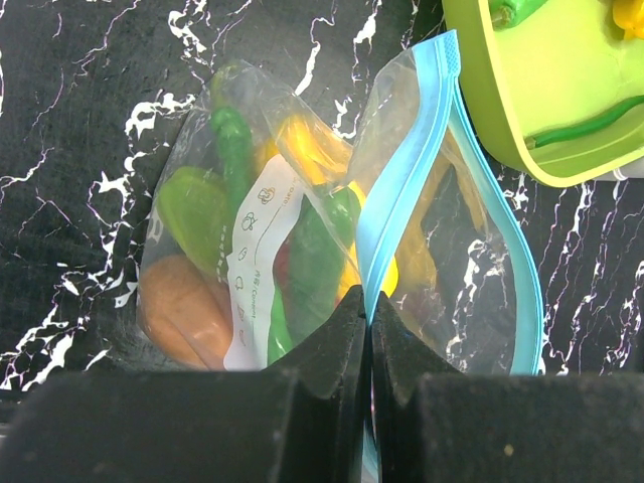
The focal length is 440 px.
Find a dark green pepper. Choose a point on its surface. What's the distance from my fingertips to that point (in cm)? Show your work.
Where the fingertips would meet: pixel (367, 297), depth ≈ 14.9 cm
Dark green pepper: pixel (318, 257), depth ≈ 18.9 cm
Ahead = object depth - fingertip depth = 18.9 - 14.9 = 4.0 cm
Right of the fingertips ≈ -2.2 cm
Down from the fingertips ≈ -1.3 cm
Total distance = √(ahead² + right² + down²) = √(4.0² + (-2.2)² + (-1.3)²) = 4.7 cm
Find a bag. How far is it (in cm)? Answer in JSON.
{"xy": [295, 215], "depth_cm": 20.2}
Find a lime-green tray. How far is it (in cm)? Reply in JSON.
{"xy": [552, 69], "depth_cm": 46.2}
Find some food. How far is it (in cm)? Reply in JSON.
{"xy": [597, 123], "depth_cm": 48.7}
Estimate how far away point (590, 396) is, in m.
0.03
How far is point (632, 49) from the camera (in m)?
0.51
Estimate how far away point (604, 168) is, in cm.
40.5
